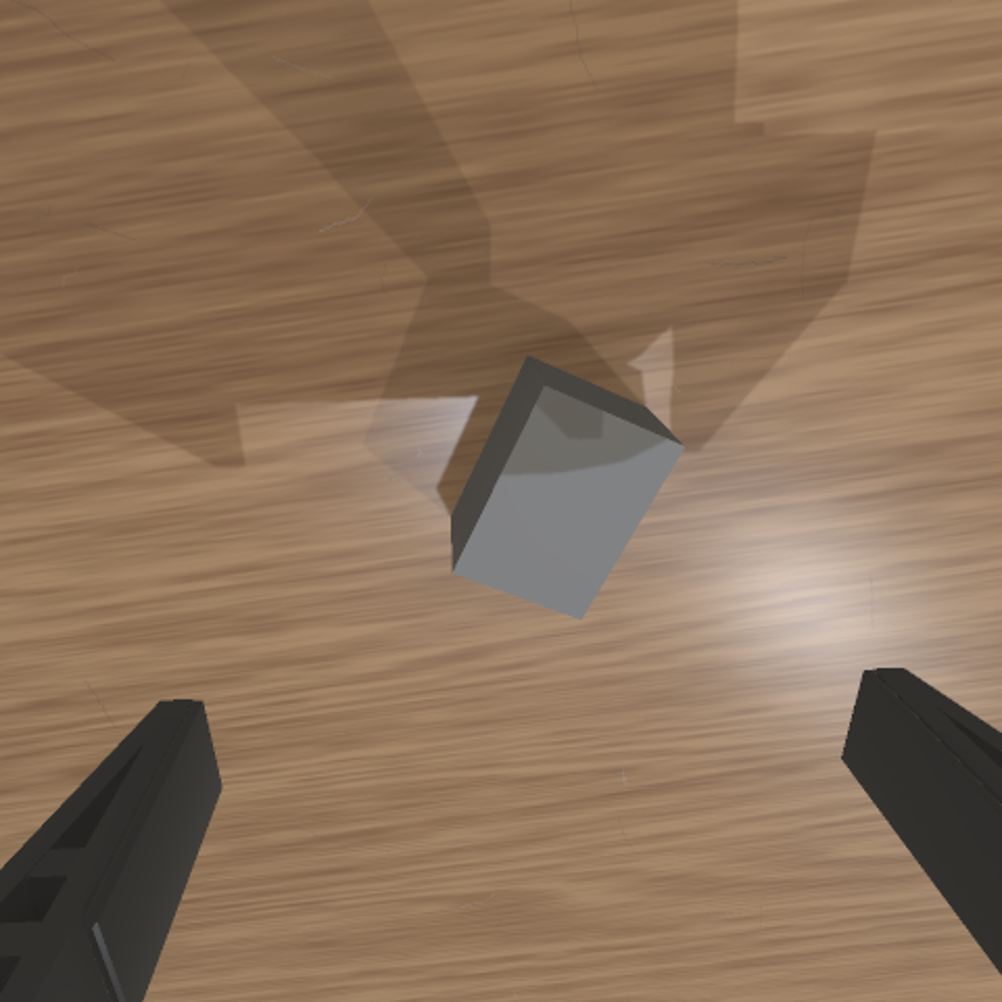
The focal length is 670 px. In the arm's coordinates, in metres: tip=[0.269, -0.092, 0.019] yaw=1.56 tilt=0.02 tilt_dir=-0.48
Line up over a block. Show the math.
Block: at (558, 489)
Spot straight below the gripper: (505, 565)
Gap right in the image ≈ 0.009 m
Gap up in the image ≈ 0.015 m
Image right, in the arm's axes = (cos(yaw), sin(yaw)) = (cos(1.56), sin(1.56)) = (0.011, 1.000)
Image up, in the arm's axes = (-sin(yaw), cos(yaw)) = (-1.000, 0.011)
Move = gap right × image right + gap up × image up = 0.009 × (0.011, 1.000) + 0.015 × (-1.000, 0.011) = (-0.015, 0.009) m
New position = tip + move = (0.269, -0.092) + (-0.015, 0.009) = (0.254, -0.083) m
Length of the move = √((-0.015)² + 0.009²) = 0.017 m
Lined up before moving (within 0.02 m)? 0.017 < 0.02, so yes
